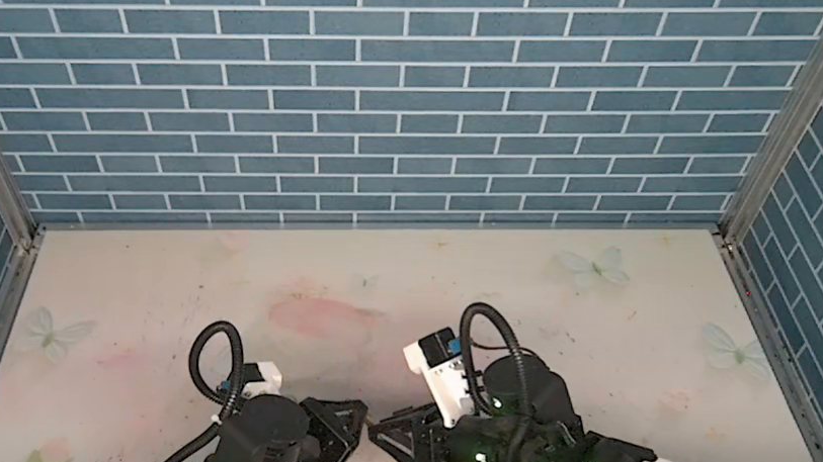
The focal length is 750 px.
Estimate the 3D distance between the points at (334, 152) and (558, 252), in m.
0.40
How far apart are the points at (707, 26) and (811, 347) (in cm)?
48.7
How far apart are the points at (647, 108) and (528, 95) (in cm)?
18.2
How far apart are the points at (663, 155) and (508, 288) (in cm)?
32.0
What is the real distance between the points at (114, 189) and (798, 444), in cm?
107.6
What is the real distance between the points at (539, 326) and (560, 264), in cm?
14.1
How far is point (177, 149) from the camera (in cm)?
114.9
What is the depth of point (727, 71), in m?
1.05
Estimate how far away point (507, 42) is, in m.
1.01
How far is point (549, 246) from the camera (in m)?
1.23
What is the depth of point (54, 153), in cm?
115.7
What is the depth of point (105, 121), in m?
1.11
